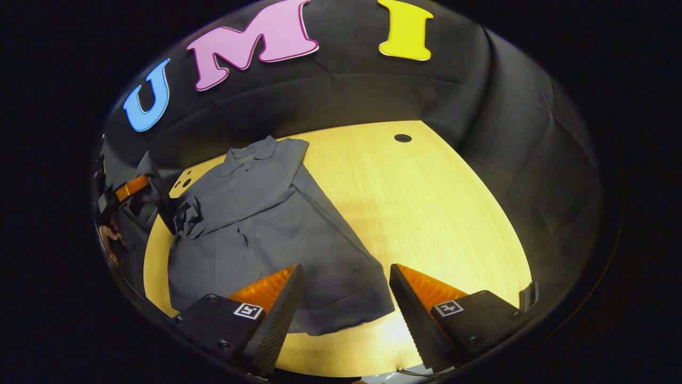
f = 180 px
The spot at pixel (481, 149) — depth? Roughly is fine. 0.46 m, roughly.
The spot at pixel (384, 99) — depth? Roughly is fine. 0.46 m, roughly.
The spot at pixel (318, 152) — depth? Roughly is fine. 0.48 m, roughly.
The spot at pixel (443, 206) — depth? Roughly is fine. 0.30 m, roughly.
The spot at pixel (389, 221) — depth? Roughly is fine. 0.30 m, roughly.
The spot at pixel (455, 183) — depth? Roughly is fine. 0.33 m, roughly.
